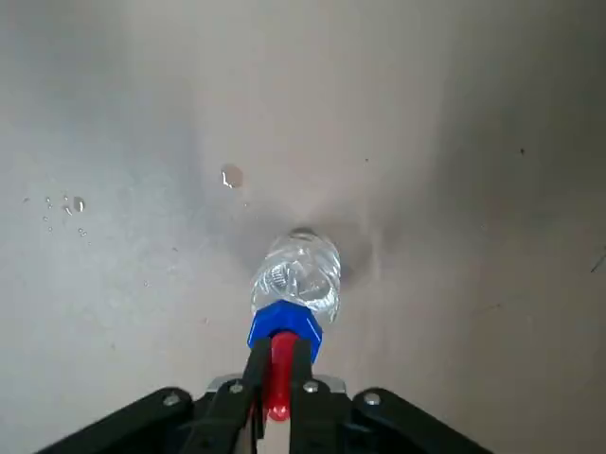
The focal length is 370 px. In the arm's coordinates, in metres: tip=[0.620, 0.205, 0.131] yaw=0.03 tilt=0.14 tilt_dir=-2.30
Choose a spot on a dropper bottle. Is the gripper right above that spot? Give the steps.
Dropper bottle: pixel (295, 274)
Going straight down, the gripper lands at: (289, 337)
Offset right in the picture: about -0.003 m
Offset up in the picture: about 0.015 m
Picture right, in the arm's axes = (cos(yaw), sin(yaw)) = (cos(0.03), sin(0.03)) = (1.000, 0.030)
Picture up, in the arm's axes = (-sin(yaw), cos(yaw)) = (-0.030, 1.000)
Move = offset right * picture right + offset up * picture up = -0.003 * (1.000, 0.030) + 0.015 * (-0.030, 1.000) = (-0.003, 0.015) m
Goal = tip + move = (0.620, 0.205) + (-0.003, 0.015) = (0.617, 0.220) m
Length of the move = sqrt((-0.003)^2 + 0.015^2) = 0.015 m
Lined up (within 0.02 m)? 0.015 < 0.02, so yes
